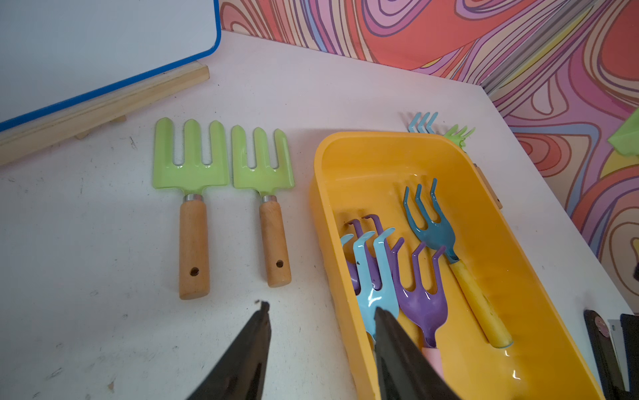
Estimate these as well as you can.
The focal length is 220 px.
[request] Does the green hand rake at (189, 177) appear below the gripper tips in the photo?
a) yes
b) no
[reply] b
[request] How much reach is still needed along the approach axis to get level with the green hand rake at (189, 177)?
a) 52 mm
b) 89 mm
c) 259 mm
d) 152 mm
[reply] d
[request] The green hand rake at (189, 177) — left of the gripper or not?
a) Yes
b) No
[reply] a
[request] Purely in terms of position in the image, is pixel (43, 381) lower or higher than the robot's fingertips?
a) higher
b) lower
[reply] b
